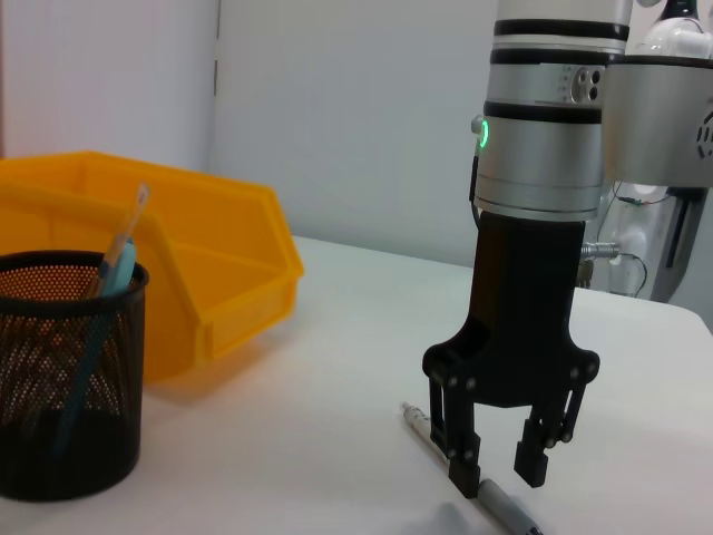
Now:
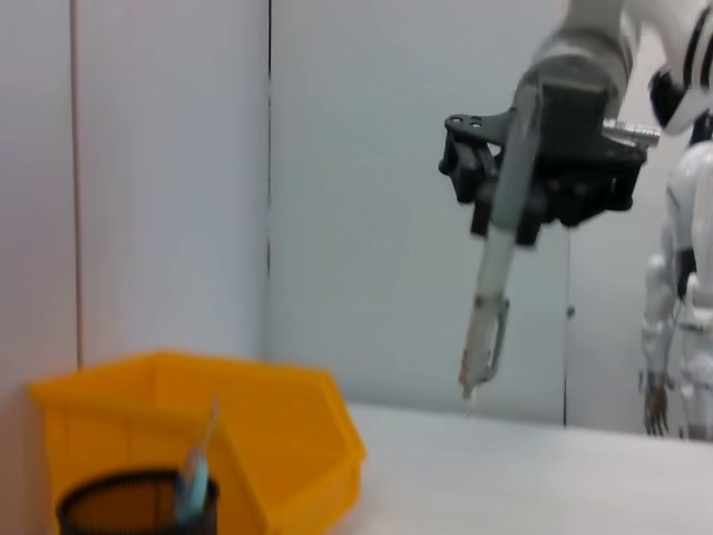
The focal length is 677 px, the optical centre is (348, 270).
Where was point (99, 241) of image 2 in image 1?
[23, 15]
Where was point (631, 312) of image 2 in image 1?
hidden
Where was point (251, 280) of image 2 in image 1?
[194, 96]
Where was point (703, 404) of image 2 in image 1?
[626, 276]
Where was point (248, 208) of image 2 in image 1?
[196, 14]
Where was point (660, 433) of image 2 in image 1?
hidden
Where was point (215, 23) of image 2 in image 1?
out of view
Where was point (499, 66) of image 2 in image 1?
out of view
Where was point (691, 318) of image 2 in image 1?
[630, 193]
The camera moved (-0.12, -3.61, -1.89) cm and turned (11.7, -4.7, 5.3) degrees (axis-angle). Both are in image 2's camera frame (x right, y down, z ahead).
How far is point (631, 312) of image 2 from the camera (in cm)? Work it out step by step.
Same point in image 1: hidden, so can't triangulate
Estimated depth ≈ 233.2 cm
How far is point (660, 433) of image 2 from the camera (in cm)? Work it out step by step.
Same point in image 1: hidden, so can't triangulate
Estimated depth ≈ 221.2 cm
